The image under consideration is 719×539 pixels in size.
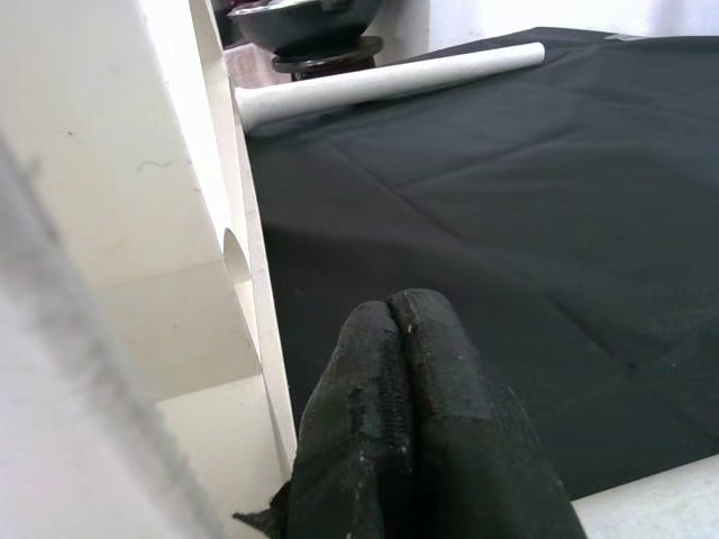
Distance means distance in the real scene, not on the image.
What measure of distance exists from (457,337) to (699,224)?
278mm

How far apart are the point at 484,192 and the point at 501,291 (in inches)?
4.58

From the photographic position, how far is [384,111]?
1.722 feet

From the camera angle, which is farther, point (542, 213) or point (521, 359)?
point (542, 213)

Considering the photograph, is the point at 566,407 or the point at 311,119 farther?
the point at 311,119

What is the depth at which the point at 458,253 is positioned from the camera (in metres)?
0.281

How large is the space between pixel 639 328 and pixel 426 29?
1047 mm

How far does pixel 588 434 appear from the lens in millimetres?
175

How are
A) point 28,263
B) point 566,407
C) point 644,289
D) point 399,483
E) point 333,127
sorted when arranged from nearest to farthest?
1. point 399,483
2. point 28,263
3. point 566,407
4. point 644,289
5. point 333,127

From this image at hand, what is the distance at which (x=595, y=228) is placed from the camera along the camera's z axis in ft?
0.932

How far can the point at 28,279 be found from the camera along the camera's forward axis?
0.104 meters

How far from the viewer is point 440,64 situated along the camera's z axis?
53.6 centimetres

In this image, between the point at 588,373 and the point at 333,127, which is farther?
the point at 333,127

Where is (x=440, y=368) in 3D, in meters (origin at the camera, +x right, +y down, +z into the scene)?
(0.011, 0.015, 0.066)

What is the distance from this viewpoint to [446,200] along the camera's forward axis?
0.338 metres

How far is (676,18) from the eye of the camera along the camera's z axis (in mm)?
585

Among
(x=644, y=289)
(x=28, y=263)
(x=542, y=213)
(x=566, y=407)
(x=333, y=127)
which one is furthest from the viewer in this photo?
(x=333, y=127)

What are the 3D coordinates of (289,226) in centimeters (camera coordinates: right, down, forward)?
(-5.3, -3.0, 33.1)

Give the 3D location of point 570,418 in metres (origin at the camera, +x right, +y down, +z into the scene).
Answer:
(0.082, 0.060, 0.181)

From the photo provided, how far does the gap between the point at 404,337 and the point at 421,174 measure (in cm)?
31.8

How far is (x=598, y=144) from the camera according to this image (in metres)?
0.382

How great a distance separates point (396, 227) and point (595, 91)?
32.3cm

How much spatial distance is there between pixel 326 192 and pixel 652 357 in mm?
253
